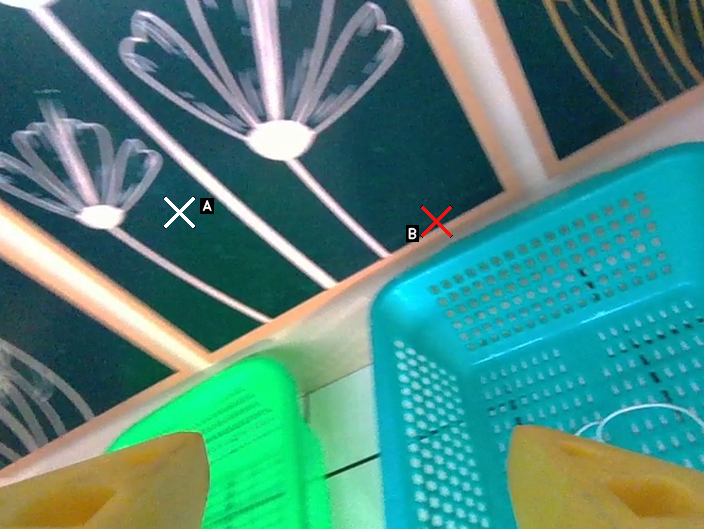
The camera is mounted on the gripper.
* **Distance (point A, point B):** 199 millimeters
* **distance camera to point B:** 392 millimeters
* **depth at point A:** 363 millimeters
